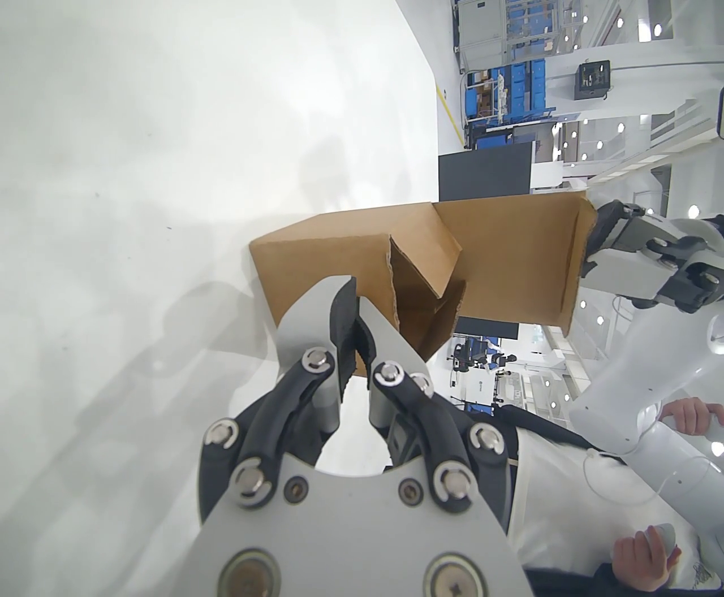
camera depth of the spot at pixel column 557, row 123:
531.6 centimeters.
the spot at pixel column 516, row 500–the spot at pixel column 557, row 123 distance:
744.5 centimeters.
the spot at pixel column 513, row 181 to the spot at pixel column 178, row 369 straight line:
115.6 centimeters.
camera depth of the spot at pixel column 516, row 500:
55.2 centimeters.
nearest pick (the spot at pixel column 563, row 126, the spot at pixel column 513, row 181):
The spot at pixel column 513, row 181.
the spot at pixel column 366, row 50 observed depth:
26.2 centimeters.
